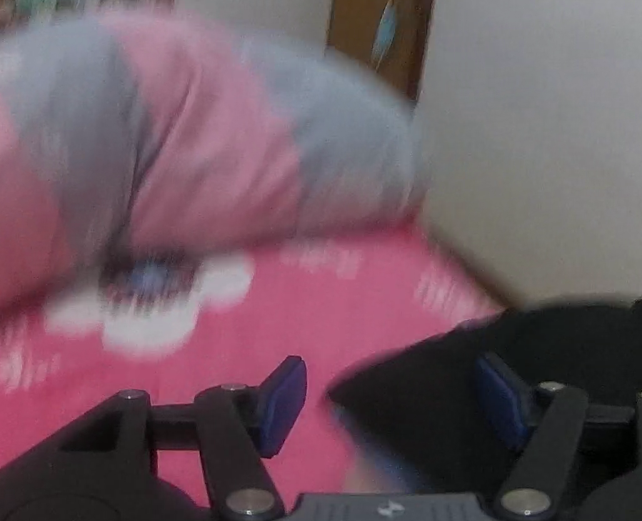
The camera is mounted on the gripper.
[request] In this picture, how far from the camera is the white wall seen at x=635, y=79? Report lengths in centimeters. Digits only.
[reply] 85.1
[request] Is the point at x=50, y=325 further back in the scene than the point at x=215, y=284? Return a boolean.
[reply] False
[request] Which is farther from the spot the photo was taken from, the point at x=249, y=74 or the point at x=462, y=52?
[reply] point at x=462, y=52
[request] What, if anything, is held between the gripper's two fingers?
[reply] Nothing is held between the gripper's fingers.
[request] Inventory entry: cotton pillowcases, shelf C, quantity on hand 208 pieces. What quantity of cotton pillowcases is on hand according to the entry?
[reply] 208 pieces
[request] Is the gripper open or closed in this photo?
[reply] The gripper is open.
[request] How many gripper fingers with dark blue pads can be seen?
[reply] Two gripper fingers with dark blue pads can be seen.
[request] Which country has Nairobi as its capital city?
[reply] Kenya
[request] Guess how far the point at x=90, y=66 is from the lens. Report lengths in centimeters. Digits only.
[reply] 37.0
